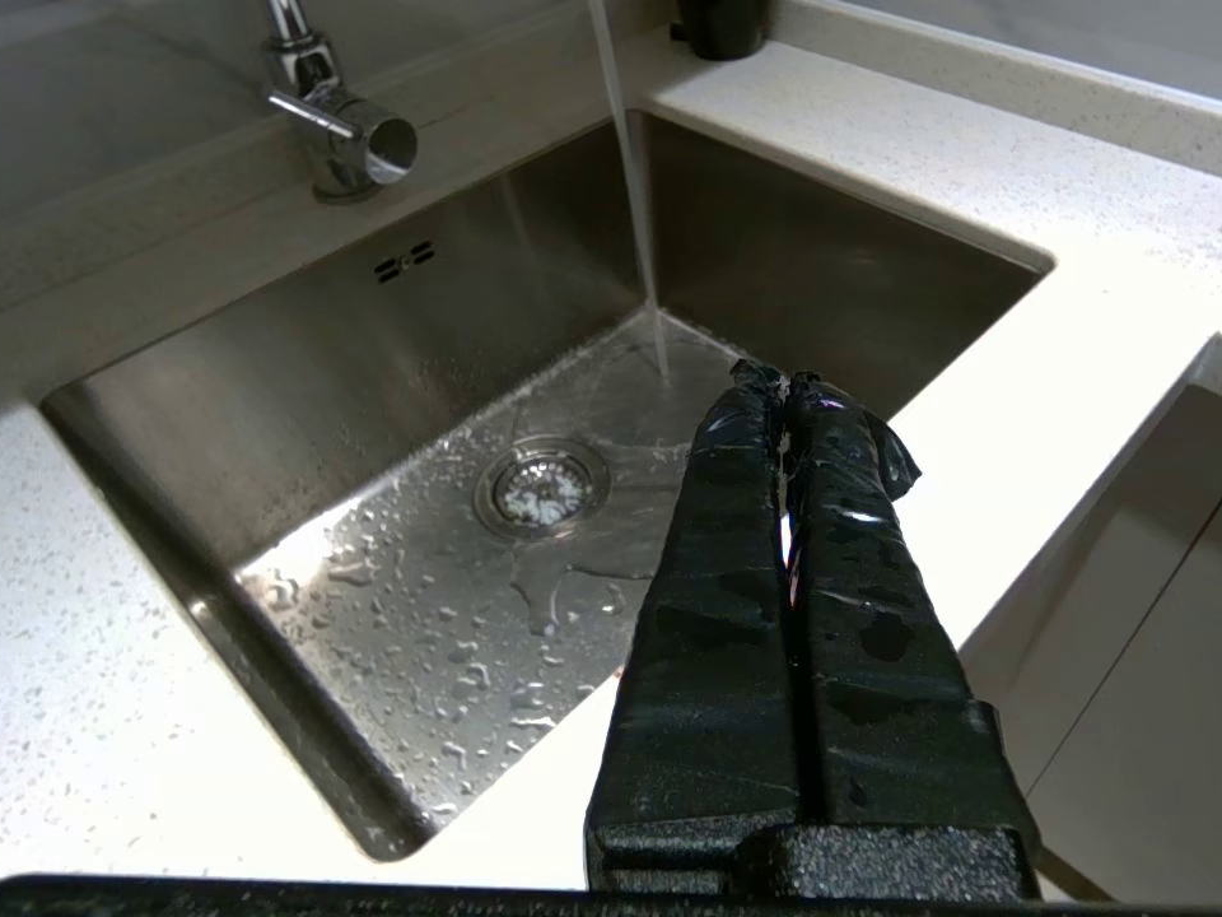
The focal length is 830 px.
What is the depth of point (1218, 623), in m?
0.601
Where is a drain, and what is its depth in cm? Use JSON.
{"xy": [544, 482], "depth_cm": 70.3}
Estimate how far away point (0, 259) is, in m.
0.528
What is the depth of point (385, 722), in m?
0.559
